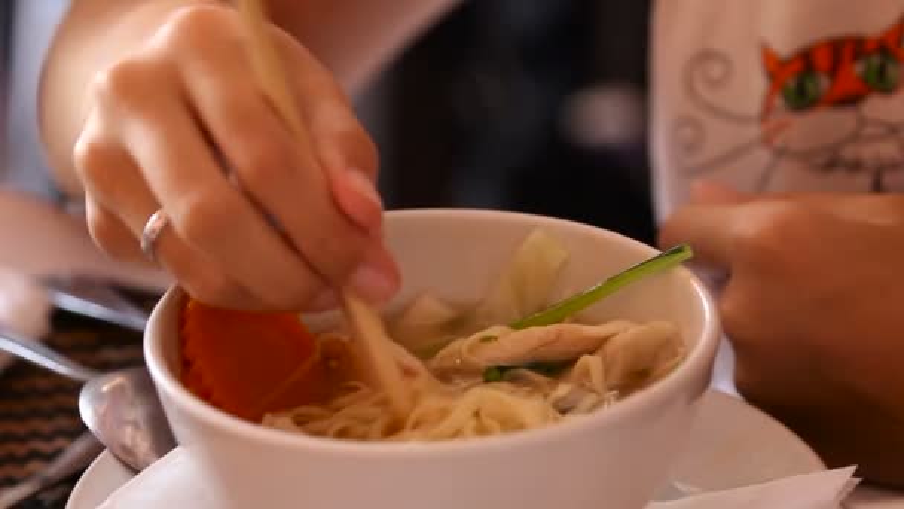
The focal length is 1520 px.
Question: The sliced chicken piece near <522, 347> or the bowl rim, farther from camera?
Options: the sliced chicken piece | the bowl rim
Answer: the sliced chicken piece

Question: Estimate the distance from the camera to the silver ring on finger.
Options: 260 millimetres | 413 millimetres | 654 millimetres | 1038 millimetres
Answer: 413 millimetres

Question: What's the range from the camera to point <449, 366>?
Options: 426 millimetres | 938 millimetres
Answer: 426 millimetres

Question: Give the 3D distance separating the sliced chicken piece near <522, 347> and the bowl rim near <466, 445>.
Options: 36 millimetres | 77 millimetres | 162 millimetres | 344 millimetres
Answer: 77 millimetres

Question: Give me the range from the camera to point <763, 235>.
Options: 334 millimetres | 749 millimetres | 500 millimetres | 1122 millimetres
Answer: 500 millimetres

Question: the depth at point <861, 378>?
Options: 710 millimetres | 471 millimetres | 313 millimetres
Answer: 471 millimetres

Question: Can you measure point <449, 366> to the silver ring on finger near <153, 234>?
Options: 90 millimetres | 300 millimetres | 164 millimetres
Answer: 90 millimetres

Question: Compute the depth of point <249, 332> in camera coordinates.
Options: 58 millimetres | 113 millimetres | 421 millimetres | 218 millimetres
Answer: 421 millimetres

